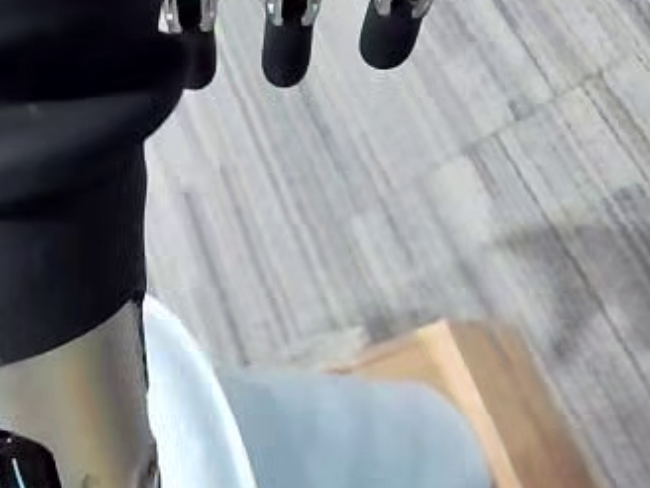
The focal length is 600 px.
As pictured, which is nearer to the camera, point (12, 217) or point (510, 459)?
point (12, 217)

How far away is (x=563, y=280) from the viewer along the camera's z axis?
59.3 centimetres

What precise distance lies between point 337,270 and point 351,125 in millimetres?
166

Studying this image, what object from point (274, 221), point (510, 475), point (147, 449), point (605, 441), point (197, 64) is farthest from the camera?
point (274, 221)

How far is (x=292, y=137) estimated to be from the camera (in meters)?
0.74

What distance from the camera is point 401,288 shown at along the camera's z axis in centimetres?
66.5

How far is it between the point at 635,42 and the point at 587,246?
0.18m

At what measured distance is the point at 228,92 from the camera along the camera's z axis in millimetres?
791

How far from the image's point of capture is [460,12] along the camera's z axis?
651mm

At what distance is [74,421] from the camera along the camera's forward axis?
0.193 feet

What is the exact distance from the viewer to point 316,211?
718 mm

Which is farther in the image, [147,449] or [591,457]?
[591,457]

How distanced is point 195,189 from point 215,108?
0.12m

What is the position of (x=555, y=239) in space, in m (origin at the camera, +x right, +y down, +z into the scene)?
(0.203, -0.006, 0.599)

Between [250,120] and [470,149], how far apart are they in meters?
0.28

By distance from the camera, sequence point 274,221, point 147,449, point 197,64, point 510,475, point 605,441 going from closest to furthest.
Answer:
point 147,449 < point 197,64 < point 510,475 < point 605,441 < point 274,221

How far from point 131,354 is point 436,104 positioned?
0.63 m

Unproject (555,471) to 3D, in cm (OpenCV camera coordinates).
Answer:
(17.9, 18.1, 54.0)

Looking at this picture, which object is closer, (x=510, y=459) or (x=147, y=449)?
(x=147, y=449)

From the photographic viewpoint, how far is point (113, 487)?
0.07 metres

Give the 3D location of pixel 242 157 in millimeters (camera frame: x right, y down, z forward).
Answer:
(-106, -113, 774)

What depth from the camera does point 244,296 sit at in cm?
76.3

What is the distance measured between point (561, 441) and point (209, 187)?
484 mm
